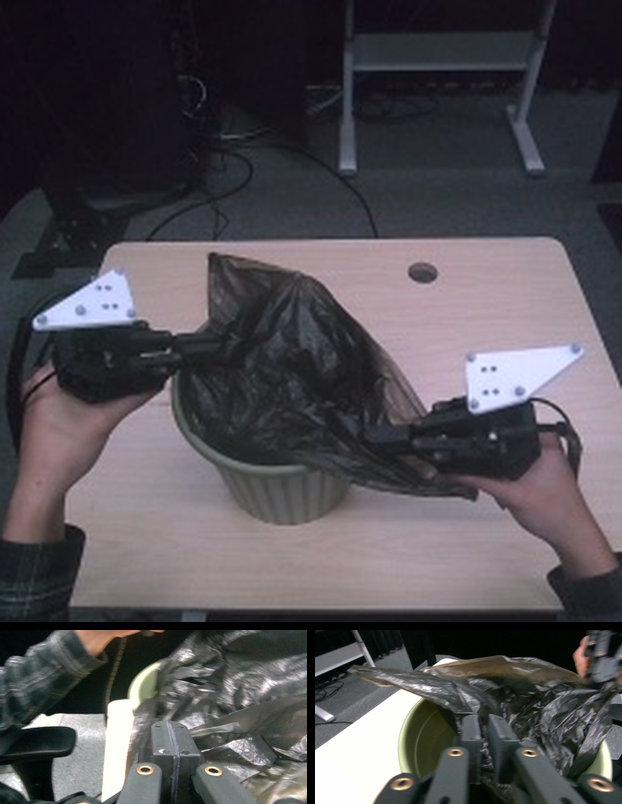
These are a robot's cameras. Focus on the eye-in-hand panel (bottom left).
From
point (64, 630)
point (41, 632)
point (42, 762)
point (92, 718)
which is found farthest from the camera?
point (92, 718)

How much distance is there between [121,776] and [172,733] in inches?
10.90

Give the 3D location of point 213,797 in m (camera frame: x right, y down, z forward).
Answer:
(0.018, 0.024, 0.061)

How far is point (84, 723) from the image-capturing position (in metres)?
1.600

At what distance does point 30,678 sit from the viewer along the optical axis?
1.120 ft

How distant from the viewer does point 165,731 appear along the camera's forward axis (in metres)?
0.110

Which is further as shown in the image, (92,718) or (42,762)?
(92,718)

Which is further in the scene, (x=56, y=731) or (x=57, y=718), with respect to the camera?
(x=57, y=718)

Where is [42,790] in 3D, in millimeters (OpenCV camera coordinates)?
(-280, 186, 495)

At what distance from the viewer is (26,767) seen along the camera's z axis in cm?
43.8

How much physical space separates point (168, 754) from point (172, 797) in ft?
0.060

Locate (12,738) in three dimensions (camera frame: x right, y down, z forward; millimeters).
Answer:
(-314, 48, 435)

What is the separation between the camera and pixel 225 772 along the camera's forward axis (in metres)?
0.073

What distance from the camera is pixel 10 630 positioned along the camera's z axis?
3.404ft

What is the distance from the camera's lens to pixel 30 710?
0.368m

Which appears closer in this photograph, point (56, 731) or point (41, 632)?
point (56, 731)

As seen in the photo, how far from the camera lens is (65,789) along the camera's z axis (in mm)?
1108

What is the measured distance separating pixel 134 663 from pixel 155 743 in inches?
45.12

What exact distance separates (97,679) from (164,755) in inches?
48.79

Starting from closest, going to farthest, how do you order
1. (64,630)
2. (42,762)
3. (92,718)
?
(64,630) < (42,762) < (92,718)

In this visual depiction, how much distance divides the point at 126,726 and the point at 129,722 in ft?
0.054

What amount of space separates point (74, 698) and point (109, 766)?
107.4cm

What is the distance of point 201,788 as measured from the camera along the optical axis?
69 mm
